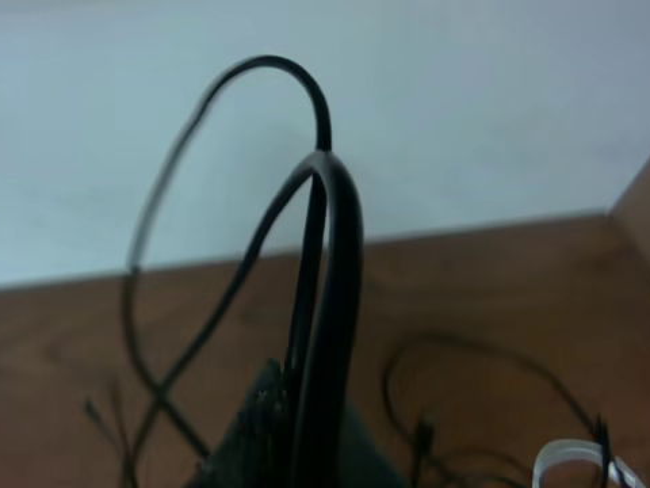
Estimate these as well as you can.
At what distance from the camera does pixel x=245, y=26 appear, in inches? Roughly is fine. Roughly 14in from the viewpoint.
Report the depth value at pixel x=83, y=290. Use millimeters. 574mm.
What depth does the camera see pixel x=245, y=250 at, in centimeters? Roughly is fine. I'd estimate 58cm.
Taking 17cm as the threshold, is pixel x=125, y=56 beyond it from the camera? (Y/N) Y.
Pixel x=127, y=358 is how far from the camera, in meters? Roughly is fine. That's 0.52m.
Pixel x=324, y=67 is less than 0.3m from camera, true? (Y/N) N.
